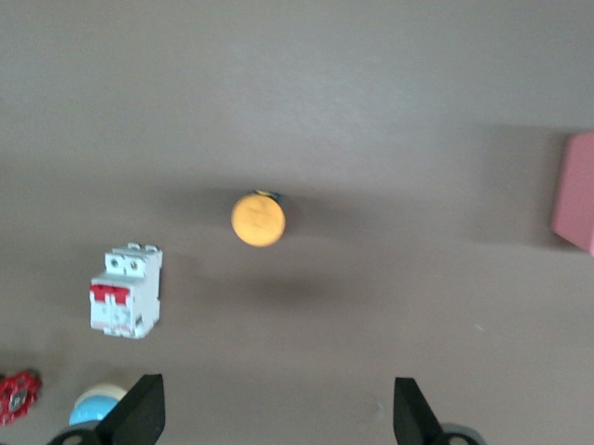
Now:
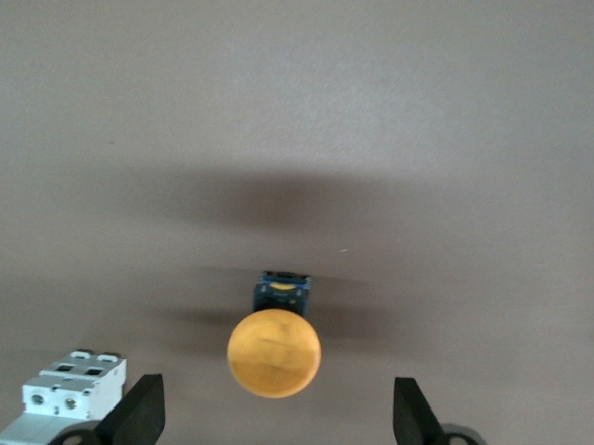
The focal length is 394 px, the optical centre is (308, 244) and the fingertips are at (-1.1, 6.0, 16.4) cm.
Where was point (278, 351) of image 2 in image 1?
[260, 217]
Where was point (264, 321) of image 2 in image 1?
[252, 200]
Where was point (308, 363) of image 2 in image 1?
[277, 224]
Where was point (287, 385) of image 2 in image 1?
[265, 237]
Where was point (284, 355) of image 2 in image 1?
[263, 219]
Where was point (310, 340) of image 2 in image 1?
[278, 212]
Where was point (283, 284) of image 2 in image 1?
[265, 192]
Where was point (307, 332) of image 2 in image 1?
[277, 208]
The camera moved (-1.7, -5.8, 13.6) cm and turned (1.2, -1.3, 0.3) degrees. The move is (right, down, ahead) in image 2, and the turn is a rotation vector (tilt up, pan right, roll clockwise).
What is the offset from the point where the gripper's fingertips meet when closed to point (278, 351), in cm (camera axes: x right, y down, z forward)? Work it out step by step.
Same point in image 1: (260, 217)
Lens distortion: small
Without the rotation = (260, 217) rotated by (-1.2, 1.3, -0.3) degrees = (269, 226)
Disparity in y = 226 - 351 = -125 px
Pixels from centre = 226 - 244 = -18 px
Depth = (focal length * move down - pixels from centre * move ahead) / disparity = (394 * (-5.8) - (-18) * 13.6) / (-125) = (-2285.2 - (-244.8)) / (-125) = -2040.4 / (-125) = 16.3 cm
Right of the camera = (x - centre x) * depth / focal length = (278 - 308) * 16.3 / 394 = -1.2 cm
Down from the camera = (y - centre y) * depth / focal length = (351 - 244) * 16.3 / 394 = 4.4 cm
From the fingertips = (right, down, depth) - fingertips = (-1.2, 4.4, 16.3) - (-1.1, 6.0, 16.4) = (-0.1, -1.6, -0.1) cm
Is that point where the fingertips would close? maybe
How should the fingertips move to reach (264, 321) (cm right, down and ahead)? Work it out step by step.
Same point in image 1: (252, 200)
Lens distortion: small
Without the rotation = (252, 200) rotated by (-1.2, 1.3, -0.3) degrees = (261, 209)
Disparity in y = 209 - 321 = -112 px
Pixels from centre = 209 - 244 = -35 px
Depth = (focal length * move down - pixels from centre * move ahead) / disparity = (394 * (-5.8) - (-35) * 13.6) / (-112) = (-2285.2 - (-476)) / (-112) = -1809.2 / (-112) = 16.2 cm
Right of the camera = (x - centre x) * depth / focal length = (264 - 308) * 16.2 / 394 = -1.8 cm
Down from the camera = (y - centre y) * depth / focal length = (321 - 244) * 16.2 / 394 = 3.2 cm
From the fingertips = (right, down, depth) - fingertips = (-1.8, 3.2, 16.2) - (-1.1, 6.0, 16.4) = (-0.7, -2.8, -0.2) cm
Is that point where the fingertips would close? no
